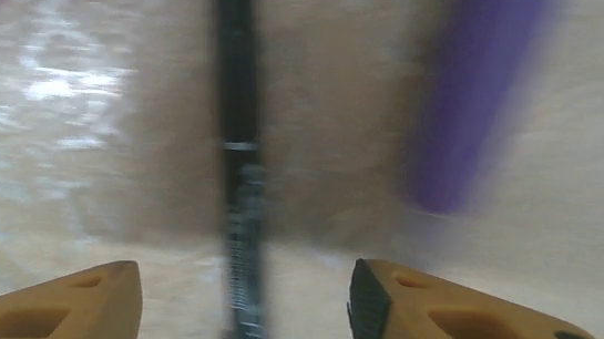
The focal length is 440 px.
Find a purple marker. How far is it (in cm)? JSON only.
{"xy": [482, 48], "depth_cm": 7.1}
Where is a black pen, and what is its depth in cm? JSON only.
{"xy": [236, 160], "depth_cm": 8.9}
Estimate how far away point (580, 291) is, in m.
0.101
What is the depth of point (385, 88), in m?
0.084
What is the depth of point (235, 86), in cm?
8.4
